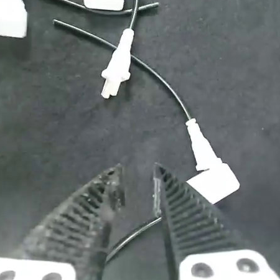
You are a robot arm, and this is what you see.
the white angled plug at (211, 176) depth ... 19.4 cm
pixel (184, 177) depth from viewpoint ... 21.7 cm
pixel (202, 208) depth estimate ... 10.2 cm
camera range to pixel (176, 195) ... 11.0 cm
